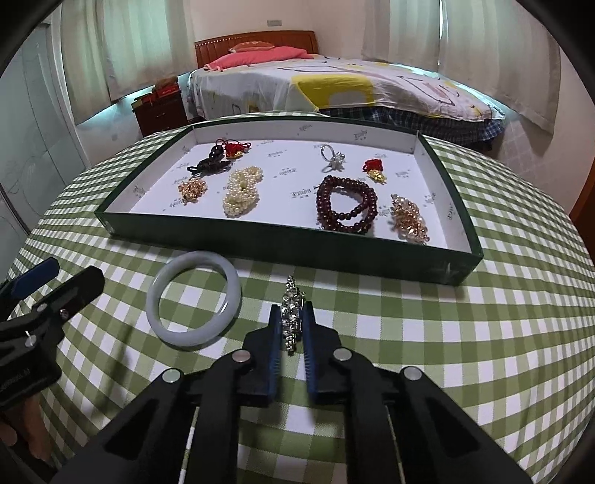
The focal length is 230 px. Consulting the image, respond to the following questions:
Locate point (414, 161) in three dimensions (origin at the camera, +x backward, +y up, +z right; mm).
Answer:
(-236, 119, 157)

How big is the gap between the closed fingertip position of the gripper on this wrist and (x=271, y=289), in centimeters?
2.3

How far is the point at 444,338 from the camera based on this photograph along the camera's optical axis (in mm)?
109

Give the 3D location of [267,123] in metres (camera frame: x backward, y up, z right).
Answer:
(-0.269, 0.179, -0.029)

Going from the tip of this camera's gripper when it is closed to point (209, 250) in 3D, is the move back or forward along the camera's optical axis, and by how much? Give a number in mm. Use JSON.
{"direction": "forward", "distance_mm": 32}

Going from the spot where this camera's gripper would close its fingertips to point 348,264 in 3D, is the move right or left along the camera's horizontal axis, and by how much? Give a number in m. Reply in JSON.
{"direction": "right", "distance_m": 0.036}

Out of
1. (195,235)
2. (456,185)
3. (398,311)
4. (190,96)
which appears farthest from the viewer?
(190,96)

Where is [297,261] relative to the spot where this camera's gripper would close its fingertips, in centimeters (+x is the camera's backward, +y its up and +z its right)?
(-1.8, 3.3, 0.4)

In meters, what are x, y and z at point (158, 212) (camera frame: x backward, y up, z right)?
(-0.203, 0.045, -0.134)

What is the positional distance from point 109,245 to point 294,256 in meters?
0.194

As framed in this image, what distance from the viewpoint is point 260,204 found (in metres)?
0.193

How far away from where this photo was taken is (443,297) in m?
0.126

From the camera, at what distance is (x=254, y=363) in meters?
0.076

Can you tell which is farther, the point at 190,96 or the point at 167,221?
the point at 190,96

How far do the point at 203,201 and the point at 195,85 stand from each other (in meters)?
1.885

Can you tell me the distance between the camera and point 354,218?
0.556ft

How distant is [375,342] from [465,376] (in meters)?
0.066

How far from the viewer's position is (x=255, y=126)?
10.84 inches

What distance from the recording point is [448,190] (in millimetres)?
155

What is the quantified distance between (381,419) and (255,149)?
0.293m

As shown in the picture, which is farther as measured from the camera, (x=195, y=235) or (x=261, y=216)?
(x=261, y=216)

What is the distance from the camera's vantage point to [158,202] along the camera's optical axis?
0.702ft

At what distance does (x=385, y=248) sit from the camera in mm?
117

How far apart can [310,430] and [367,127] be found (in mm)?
305

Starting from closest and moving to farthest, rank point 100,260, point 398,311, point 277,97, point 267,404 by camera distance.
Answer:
point 267,404, point 398,311, point 100,260, point 277,97

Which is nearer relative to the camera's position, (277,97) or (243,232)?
(243,232)

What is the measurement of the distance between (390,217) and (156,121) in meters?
2.155
